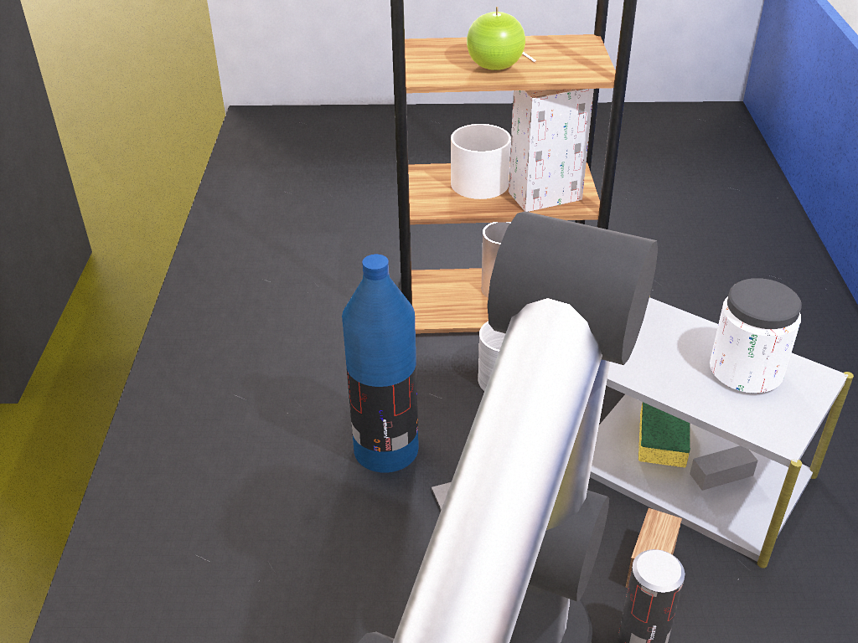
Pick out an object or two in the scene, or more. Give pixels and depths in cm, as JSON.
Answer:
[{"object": "mug", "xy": [480, 166], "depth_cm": 135.7}, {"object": "bottle", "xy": [381, 370], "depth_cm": 114.4}]

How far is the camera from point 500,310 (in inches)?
30.66

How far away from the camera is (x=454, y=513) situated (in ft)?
2.311

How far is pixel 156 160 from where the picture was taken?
326.1cm

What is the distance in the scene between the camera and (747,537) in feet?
3.787

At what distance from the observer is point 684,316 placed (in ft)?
4.019

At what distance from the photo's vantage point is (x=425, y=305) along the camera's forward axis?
152.5cm

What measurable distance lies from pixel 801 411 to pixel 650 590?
293 mm

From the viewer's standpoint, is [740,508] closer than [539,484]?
No

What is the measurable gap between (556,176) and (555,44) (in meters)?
0.181

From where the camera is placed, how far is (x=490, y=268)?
58.98 inches

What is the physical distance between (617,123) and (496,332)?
342 mm

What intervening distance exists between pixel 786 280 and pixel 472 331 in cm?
53.9

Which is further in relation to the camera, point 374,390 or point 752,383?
point 374,390

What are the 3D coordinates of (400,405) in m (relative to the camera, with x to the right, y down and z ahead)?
(-0.036, 0.105, 1.190)

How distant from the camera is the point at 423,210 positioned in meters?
1.369

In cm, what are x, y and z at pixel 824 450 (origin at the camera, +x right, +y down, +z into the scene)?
(50.2, 16.3, 120.7)

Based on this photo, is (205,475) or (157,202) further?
(157,202)
